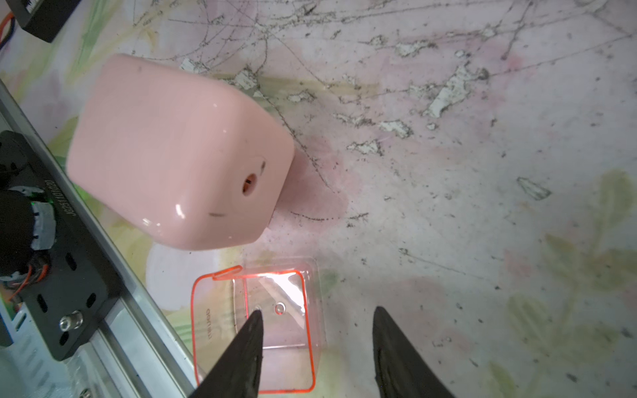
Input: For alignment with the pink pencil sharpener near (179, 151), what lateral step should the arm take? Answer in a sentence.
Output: The horizontal offset in the image from the tool tip to the pink pencil sharpener near (179, 151) is 0.041 metres to the left.
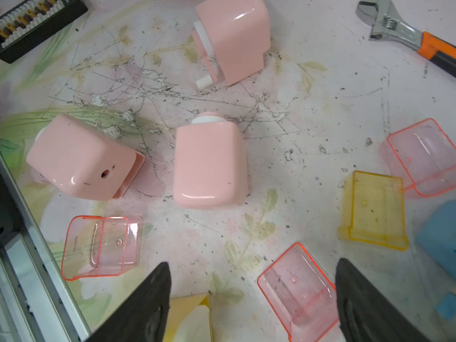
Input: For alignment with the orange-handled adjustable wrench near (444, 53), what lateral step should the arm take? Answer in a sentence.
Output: The horizontal offset in the image from the tool tip to the orange-handled adjustable wrench near (444, 53) is 0.216 metres to the right.
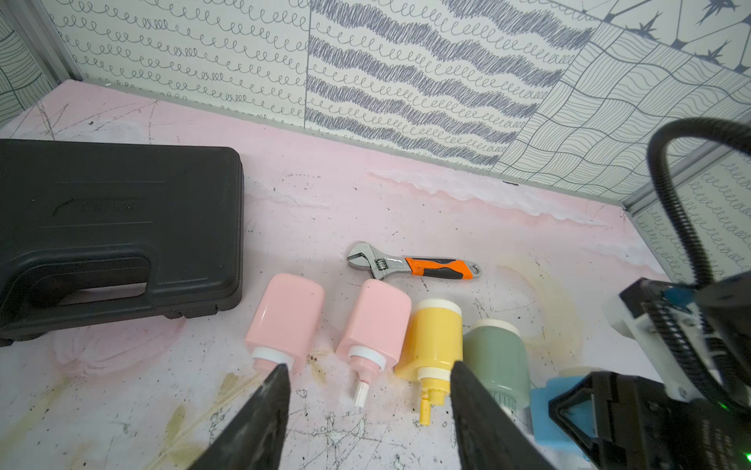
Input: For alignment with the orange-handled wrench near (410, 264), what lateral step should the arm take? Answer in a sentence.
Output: The horizontal offset in the image from the tool tip to the orange-handled wrench near (410, 264) is 0.055 metres to the right.
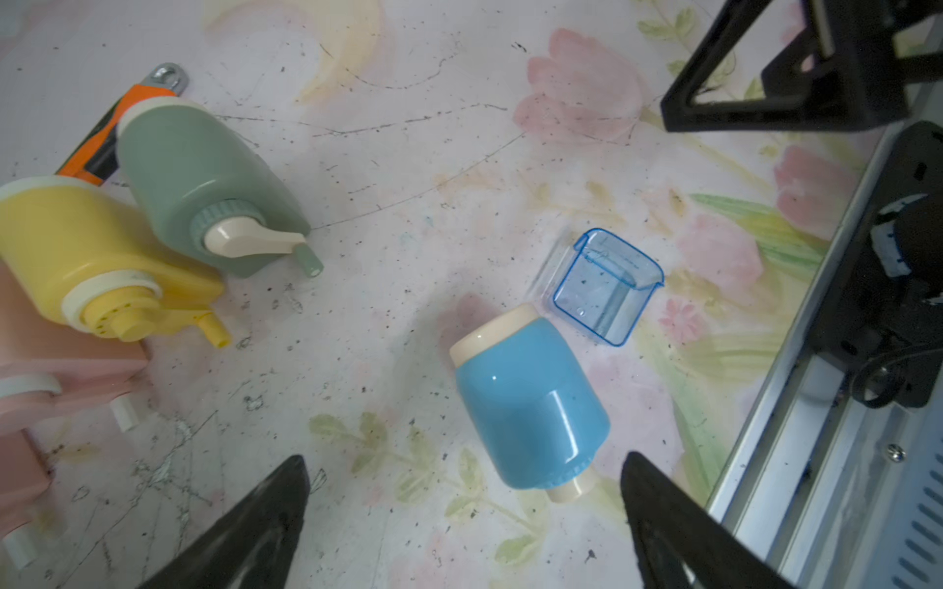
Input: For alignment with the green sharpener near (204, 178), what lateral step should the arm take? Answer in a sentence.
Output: The horizontal offset in the image from the tool tip to the green sharpener near (204, 178) is 0.127 metres to the left.
